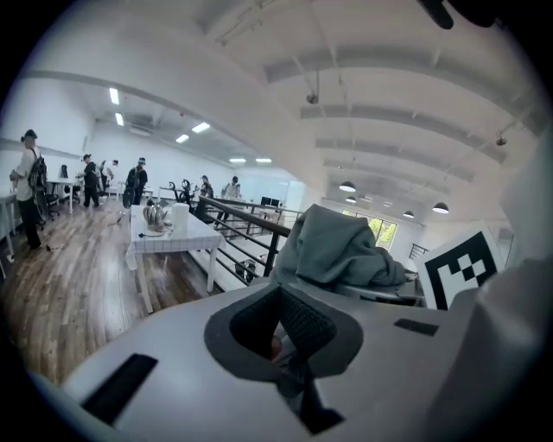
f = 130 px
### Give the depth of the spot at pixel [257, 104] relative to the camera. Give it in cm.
Roughly 198.3 cm from the viewpoint.

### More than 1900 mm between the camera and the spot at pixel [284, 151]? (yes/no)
yes

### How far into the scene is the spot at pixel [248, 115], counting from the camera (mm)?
That's 1939 mm.

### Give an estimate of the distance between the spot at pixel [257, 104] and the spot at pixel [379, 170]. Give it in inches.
Approximately 191.9 in.

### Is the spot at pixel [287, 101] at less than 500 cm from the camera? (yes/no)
yes

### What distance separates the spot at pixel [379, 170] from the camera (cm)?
About 416.2 cm.

